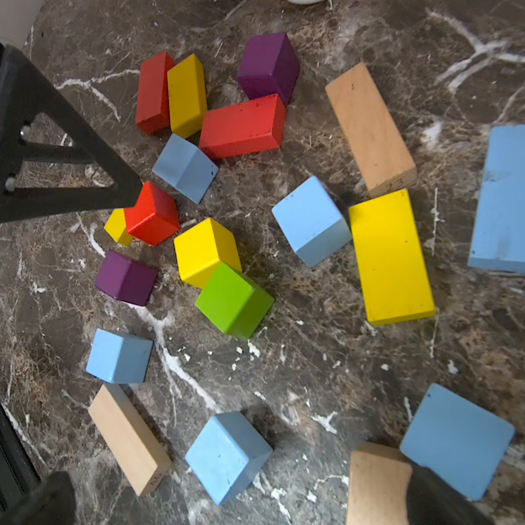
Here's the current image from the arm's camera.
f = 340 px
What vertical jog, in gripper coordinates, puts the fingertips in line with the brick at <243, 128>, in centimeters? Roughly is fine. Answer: up 8
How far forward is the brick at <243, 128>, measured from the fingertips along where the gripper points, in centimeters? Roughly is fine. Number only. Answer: 20
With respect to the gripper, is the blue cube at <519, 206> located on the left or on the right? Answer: right
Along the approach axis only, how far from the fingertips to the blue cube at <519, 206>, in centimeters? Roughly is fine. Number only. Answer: 9
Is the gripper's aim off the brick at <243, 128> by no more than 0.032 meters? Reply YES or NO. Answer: NO.
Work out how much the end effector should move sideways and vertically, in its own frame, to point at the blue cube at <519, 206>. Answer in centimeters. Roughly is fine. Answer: right 12 and up 5
